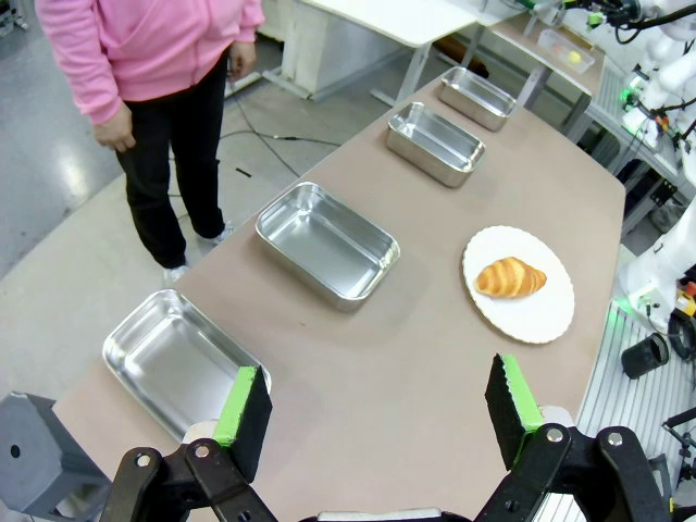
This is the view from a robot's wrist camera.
What's the camera depth reading for the counter at pixel (370, 360) in inches? Just the number. -> 20.1
Which of the point at (148, 244) and the bread at pixel (510, 277) is at the front, depth-wise? -> bread at pixel (510, 277)
Determine whether the point at (60, 174) or the point at (190, 501) is closer to the camera. -> point at (190, 501)
Find the distance between the bread at pixel (510, 277) and the point at (73, 285). [inches] Just the number. -> 61.9
From the camera, how far is the point at (328, 406) in inches? Just the number. -> 18.4
